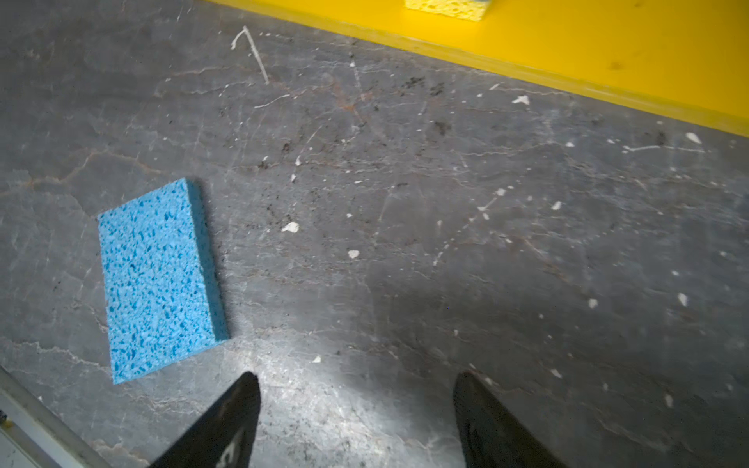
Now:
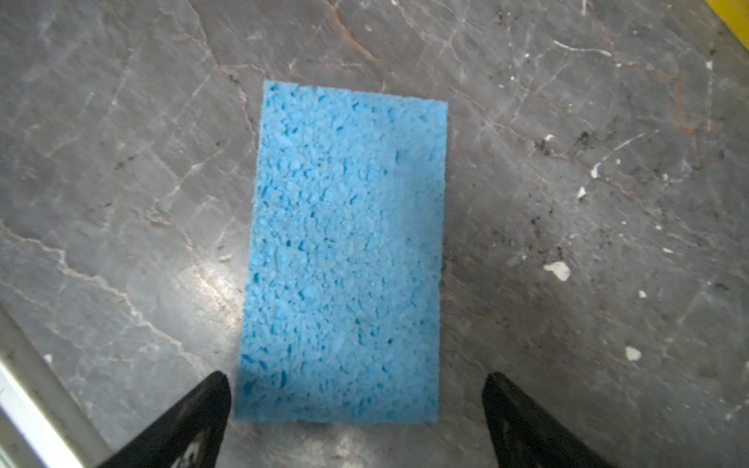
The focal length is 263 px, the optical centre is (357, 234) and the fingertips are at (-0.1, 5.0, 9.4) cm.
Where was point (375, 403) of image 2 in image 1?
[180, 346]
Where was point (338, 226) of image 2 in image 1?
[144, 265]
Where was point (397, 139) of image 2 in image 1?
[163, 208]
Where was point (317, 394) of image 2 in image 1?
[150, 353]
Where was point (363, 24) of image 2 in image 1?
[152, 158]
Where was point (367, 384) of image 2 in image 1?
[174, 337]
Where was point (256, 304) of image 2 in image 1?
[113, 321]
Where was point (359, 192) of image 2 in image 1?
[150, 243]
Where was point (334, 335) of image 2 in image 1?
[153, 319]
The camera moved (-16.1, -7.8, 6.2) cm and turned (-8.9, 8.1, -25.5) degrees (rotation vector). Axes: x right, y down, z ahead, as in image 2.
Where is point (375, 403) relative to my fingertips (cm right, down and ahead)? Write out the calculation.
In image 1: (180, 346)
Lens distortion: small
Corrected for the turn = (180, 346) rotated by (8.9, -8.1, 25.5) degrees = (101, 211)
Parallax in x = 101 - 375 = -274 px
Pixels from centre = 101 - 357 = -256 px
Depth = (focal length * move right - pixels from centre * move ahead) / parallax = (263 * (-16.1) - (-256) * 6.2) / (-274) = (-4234.3 - (-1587.2)) / (-274) = -2647.1 / (-274) = 9.7 cm
Right of the camera: about 0.7 cm
Down from the camera: about 5.8 cm
From the fingertips = (right, down, depth) - fingertips = (0.7, 5.8, 9.7) - (-0.1, 5.0, 9.4) = (0.8, 0.8, 0.3) cm
If I closed now, would that point be between the fingertips? yes
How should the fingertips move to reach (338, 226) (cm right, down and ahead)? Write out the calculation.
In image 1: (144, 265)
Lens distortion: small
Corrected for the turn = (144, 265) rotated by (8.9, -8.1, 25.5) degrees = (87, 107)
Parallax in x = 87 - 338 = -251 px
Pixels from centre = 87 - 357 = -270 px
Depth = (focal length * move right - pixels from centre * move ahead) / parallax = (263 * (-16.1) - (-270) * 6.2) / (-251) = (-4234.3 - (-1674)) / (-251) = -2560.3 / (-251) = 10.2 cm
Right of the camera = (x - centre x) * depth / focal length = (338 - 357) * 10.2 / 263 = -0.7 cm
Down from the camera = (y - centre y) * depth / focal length = (226 - 234) * 10.2 / 263 = -0.3 cm
From the fingertips = (right, down, depth) - fingertips = (-0.7, -0.3, 10.2) - (-0.1, 5.0, 9.4) = (-0.6, -5.3, 0.8) cm
If I closed now, would that point be between the fingertips? no
